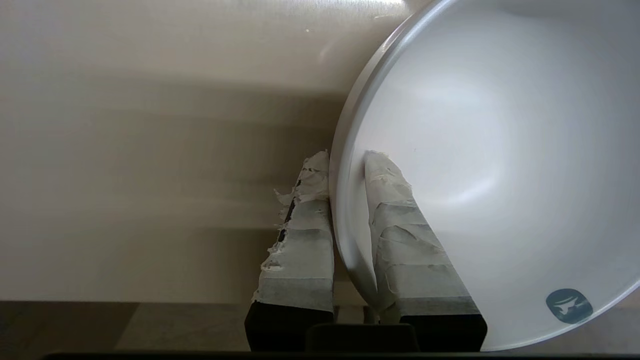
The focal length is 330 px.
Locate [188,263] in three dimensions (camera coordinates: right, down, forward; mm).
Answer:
(-73, 43, 179)

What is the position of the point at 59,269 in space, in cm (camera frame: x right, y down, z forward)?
(-13.7, 4.4, 16.9)

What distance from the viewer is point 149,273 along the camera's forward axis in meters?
0.175

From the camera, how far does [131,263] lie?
174 mm

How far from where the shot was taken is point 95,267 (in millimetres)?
172

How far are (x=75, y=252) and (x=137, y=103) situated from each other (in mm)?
90

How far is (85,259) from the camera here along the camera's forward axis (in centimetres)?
17.2

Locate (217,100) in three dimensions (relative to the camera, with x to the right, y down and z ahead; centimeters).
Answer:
(-4.7, -3.9, 14.9)

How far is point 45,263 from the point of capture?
0.168 meters

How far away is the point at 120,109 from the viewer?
146mm

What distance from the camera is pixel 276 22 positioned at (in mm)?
137

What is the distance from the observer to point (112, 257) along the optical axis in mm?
174

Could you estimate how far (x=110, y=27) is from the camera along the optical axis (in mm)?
136
